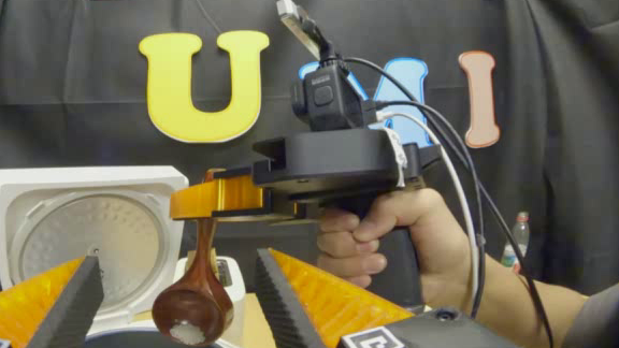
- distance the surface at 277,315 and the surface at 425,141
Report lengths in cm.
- 92.0 centimetres
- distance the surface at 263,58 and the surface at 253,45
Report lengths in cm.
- 5.0 centimetres
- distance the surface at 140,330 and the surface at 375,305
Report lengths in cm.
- 40.6 centimetres
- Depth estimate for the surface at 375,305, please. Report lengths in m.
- 0.118 metres
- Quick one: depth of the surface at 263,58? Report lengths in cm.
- 86.9 centimetres
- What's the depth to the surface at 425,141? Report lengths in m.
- 0.966 metres
